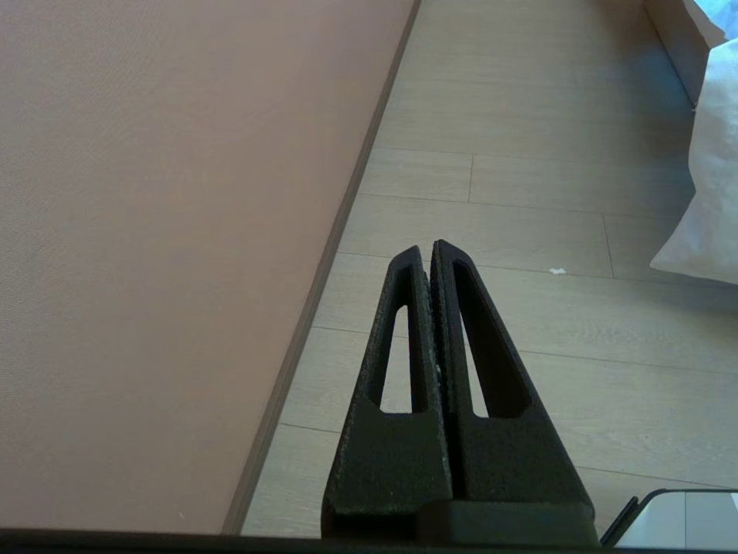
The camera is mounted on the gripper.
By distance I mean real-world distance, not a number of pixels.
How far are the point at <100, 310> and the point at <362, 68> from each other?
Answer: Approx. 0.946 metres.
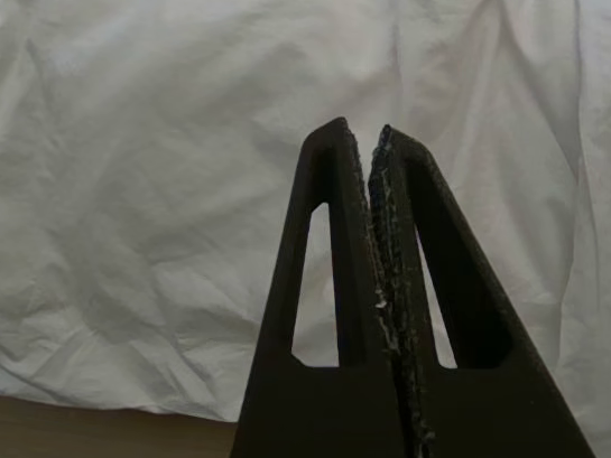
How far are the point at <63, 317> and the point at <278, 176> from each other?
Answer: Approx. 0.238 metres.
